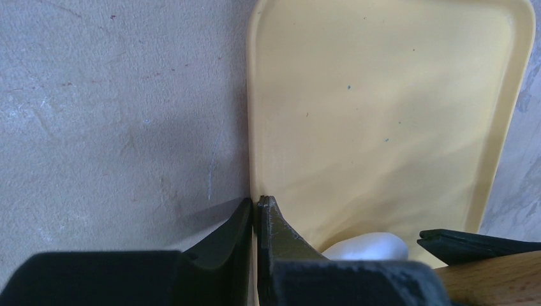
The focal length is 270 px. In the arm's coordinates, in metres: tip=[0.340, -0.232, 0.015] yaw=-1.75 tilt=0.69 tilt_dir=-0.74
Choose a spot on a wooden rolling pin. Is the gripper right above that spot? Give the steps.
Wooden rolling pin: pixel (498, 280)
Going straight down, the gripper lands at: (257, 197)
Error right in the picture ≈ 0.074 m
Error up in the picture ≈ -0.016 m
Picture right, in the arm's axes = (cos(yaw), sin(yaw)) = (cos(-1.75), sin(-1.75)) = (-0.178, -0.984)
Picture up, in the arm's axes = (-sin(yaw), cos(yaw)) = (0.984, -0.178)
Move = error right · picture right + error up · picture up = 0.074 · (-0.178, -0.984) + (-0.016) · (0.984, -0.178) = (-0.029, -0.070) m
New position = tip + move = (0.340, -0.232) + (-0.029, -0.070) = (0.311, -0.302) m
Length of the move = √((-0.029)² + (-0.070)²) = 0.076 m
Lined up (within 0.02 m)? 0.076 ≥ 0.02, so no
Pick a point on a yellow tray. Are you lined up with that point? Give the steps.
Yellow tray: pixel (386, 76)
Going straight down, the gripper lands at: (257, 197)
Error right in the picture ≈ 0.083 m
Error up in the picture ≈ 0.066 m
Picture right, in the arm's axes = (cos(yaw), sin(yaw)) = (cos(-1.75), sin(-1.75)) = (-0.178, -0.984)
Picture up, in the arm's axes = (-sin(yaw), cos(yaw)) = (0.984, -0.178)
Move = error right · picture right + error up · picture up = 0.083 · (-0.178, -0.984) + 0.066 · (0.984, -0.178) = (0.050, -0.093) m
New position = tip + move = (0.340, -0.232) + (0.050, -0.093) = (0.390, -0.325) m
Length of the move = √(0.050² + (-0.093)²) = 0.106 m
Lined up (within 0.02 m)? 0.106 ≥ 0.02, so no
